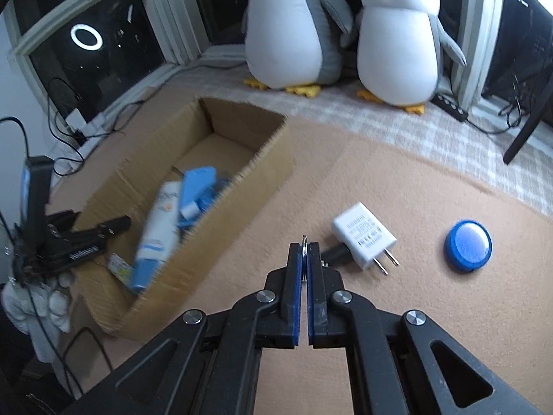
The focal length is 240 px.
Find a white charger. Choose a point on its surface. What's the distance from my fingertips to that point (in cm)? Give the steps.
Where the fingertips would meet: pixel (305, 253), depth ≈ 12.9 cm
White charger: pixel (362, 239), depth ≈ 18.1 cm
Forward = object depth − fingertip depth = 18.1 − 12.9 = 5.2 cm
Right of the fingertips ≈ 4.5 cm
Down from the fingertips ≈ 0.3 cm
Distance = √(forward² + right² + down²) = √(5.2² + 4.5² + 0.3²) = 6.9 cm
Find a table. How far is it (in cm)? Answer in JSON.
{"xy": [455, 305], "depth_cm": 15.2}
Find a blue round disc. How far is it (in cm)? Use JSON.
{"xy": [469, 245], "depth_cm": 16.8}
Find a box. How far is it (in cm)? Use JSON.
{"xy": [242, 191], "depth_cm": 18.8}
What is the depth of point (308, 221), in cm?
22.1
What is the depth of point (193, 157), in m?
0.291
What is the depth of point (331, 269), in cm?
10.0
